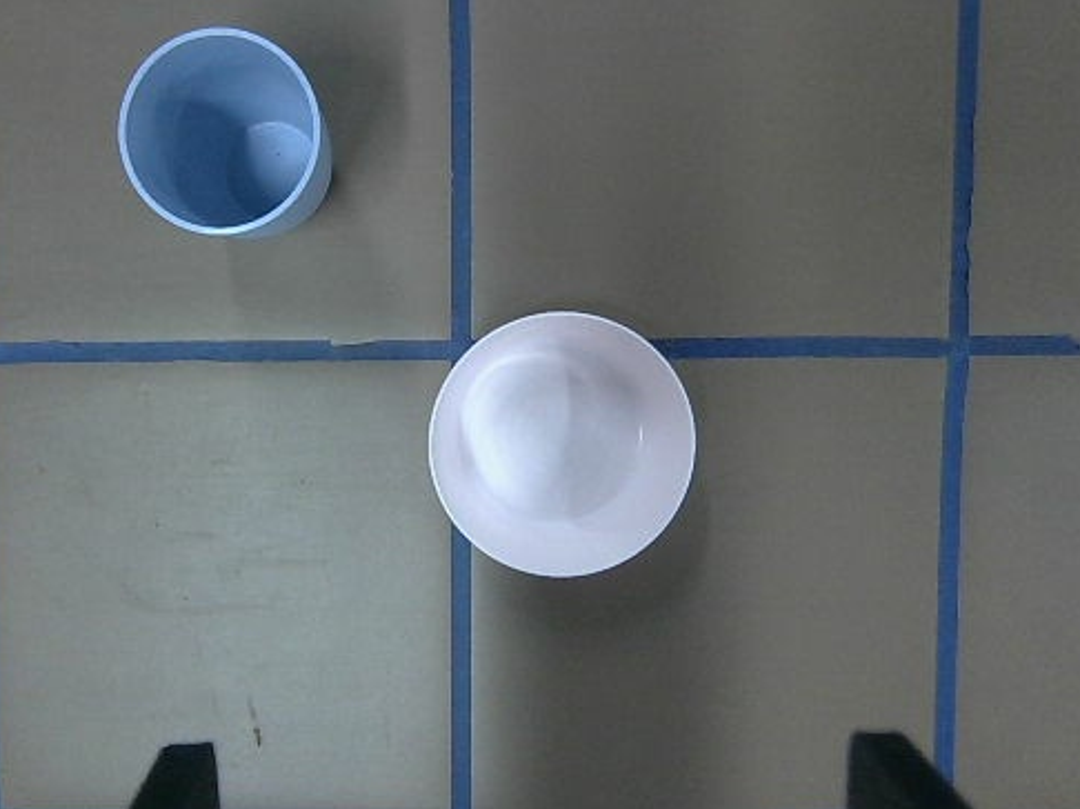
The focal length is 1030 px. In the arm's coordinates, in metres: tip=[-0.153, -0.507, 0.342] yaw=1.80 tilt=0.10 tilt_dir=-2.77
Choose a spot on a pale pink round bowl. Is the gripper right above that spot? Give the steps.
Pale pink round bowl: at (561, 441)
Spot straight below the gripper: (488, 496)
Gap right in the picture ~ 0.037 m
Gap up in the picture ~ 0.026 m
Picture right, in the arm's axes = (cos(yaw), sin(yaw)) = (cos(1.80), sin(1.80)) = (-0.227, 0.974)
Picture up, in the arm's axes = (-sin(yaw), cos(yaw)) = (-0.974, -0.227)
Move = gap right * picture right + gap up * picture up = 0.037 * (-0.227, 0.974) + 0.026 * (-0.974, -0.227) = (-0.034, 0.030) m
Target = tip + move = (-0.153, -0.507) + (-0.034, 0.030) = (-0.187, -0.477) m
Distance to move = sqrt((-0.034)**2 + 0.030**2) = 0.045 m
Lined up (within 0.02 m)? 0.045 >= 0.02, so no
